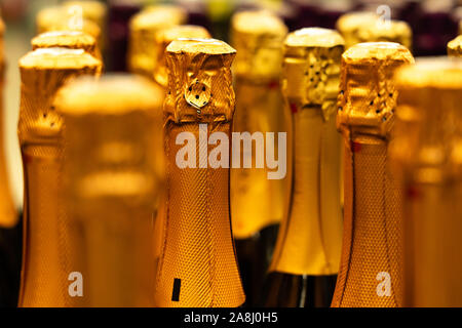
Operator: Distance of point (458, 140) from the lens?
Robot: 45.4 centimeters
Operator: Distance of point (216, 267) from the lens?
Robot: 58.9 centimeters
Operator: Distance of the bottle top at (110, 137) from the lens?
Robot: 43.6 centimeters
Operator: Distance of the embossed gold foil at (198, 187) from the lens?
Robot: 56.7 centimeters
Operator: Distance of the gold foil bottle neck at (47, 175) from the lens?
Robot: 55.8 centimeters
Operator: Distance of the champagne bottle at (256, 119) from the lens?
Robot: 79.3 centimeters
